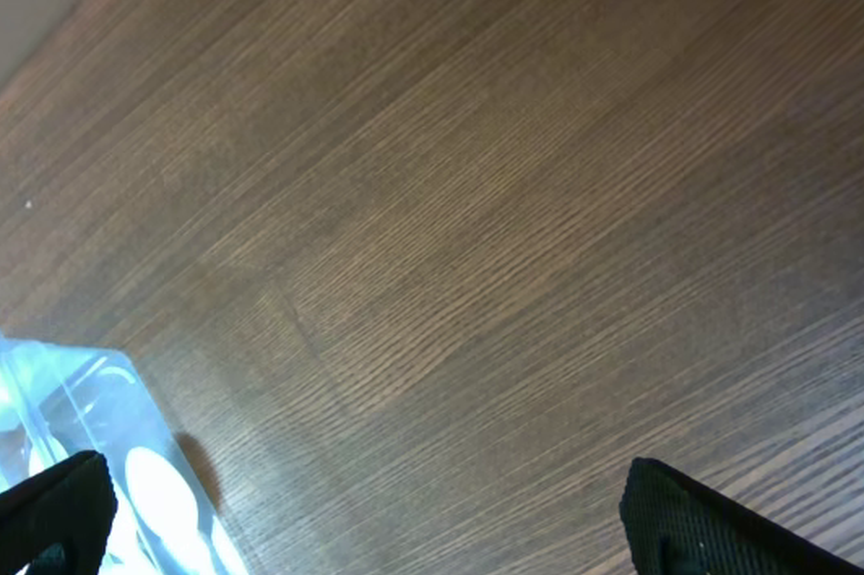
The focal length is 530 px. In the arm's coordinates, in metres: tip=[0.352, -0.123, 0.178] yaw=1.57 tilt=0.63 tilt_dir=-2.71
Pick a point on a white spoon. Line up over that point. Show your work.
White spoon: at (156, 486)
Where the gripper would land: (475, 403)
Offset right in the picture ≈ -0.185 m
Offset up in the picture ≈ -0.053 m
Picture right, in the arm's axes = (cos(yaw), sin(yaw)) = (cos(1.57), sin(1.57)) = (0.001, 1.000)
Picture up, in the arm's axes = (-sin(yaw), cos(yaw)) = (-1.000, 0.001)
Move = offset right × picture right + offset up × picture up = -0.185 × (0.001, 1.000) + (-0.053) × (-1.000, 0.001) = (0.053, -0.185) m
Target = tip + move = (0.352, -0.123) + (0.053, -0.185) = (0.405, -0.308) m
Length of the move = √(0.053² + (-0.185)²) = 0.192 m
Lined up before moving (within 0.02 m)? 0.192 ≥ 0.02, so no
